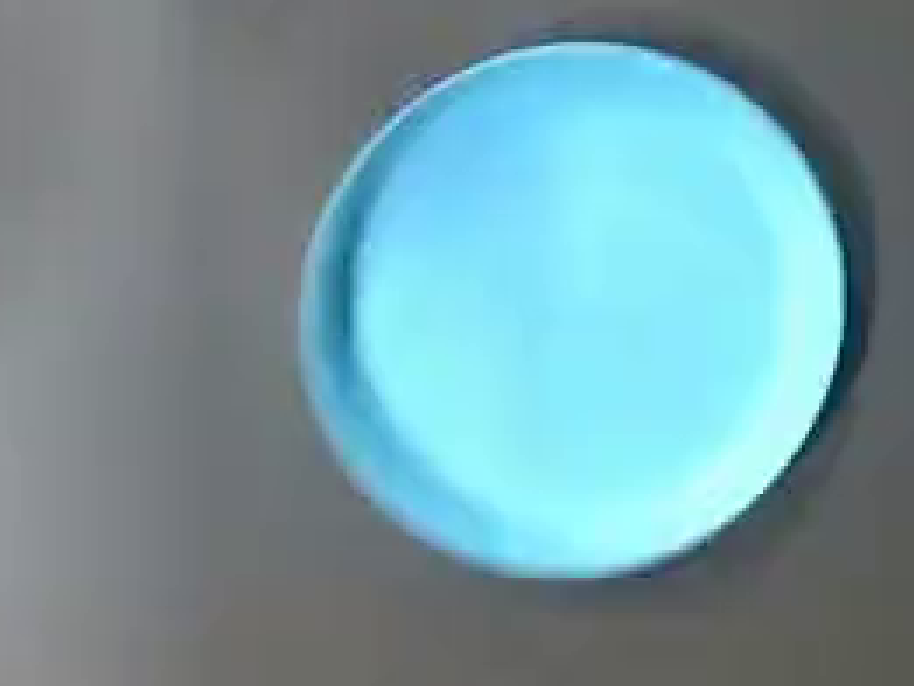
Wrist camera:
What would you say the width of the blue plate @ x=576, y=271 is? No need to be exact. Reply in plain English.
That'd be about 7 inches.
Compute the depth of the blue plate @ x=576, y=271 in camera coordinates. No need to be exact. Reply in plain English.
I'd say 19 inches.
